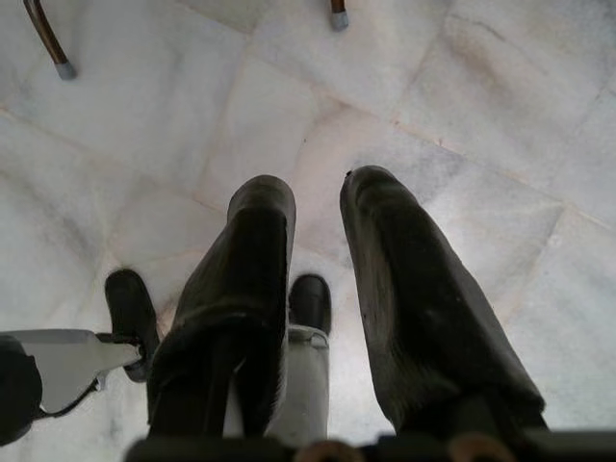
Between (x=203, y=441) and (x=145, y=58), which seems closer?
(x=203, y=441)

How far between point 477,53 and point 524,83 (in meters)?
0.090

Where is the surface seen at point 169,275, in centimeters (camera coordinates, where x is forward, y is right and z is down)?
(66.2, -23.4, 8.2)

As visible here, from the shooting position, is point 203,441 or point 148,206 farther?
point 148,206

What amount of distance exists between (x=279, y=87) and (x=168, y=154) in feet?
0.719

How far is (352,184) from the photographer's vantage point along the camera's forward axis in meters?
0.114

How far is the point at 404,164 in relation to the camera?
643 millimetres

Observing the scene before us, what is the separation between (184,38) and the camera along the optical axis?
0.654m

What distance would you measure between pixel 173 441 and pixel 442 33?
0.715m

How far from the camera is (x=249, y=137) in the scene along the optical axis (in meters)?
0.652

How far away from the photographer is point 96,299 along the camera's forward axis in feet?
2.202

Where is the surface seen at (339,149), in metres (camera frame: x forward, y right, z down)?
(0.646, 0.053, -0.129)

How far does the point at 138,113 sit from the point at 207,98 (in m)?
0.122

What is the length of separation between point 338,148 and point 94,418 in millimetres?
631

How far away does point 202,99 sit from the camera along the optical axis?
2.147ft

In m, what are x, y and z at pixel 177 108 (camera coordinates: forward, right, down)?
(0.657, -0.220, -0.202)

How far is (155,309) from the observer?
2.189ft

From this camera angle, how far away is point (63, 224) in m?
0.672

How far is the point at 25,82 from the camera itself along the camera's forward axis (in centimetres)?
66.9

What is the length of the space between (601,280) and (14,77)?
1.051m
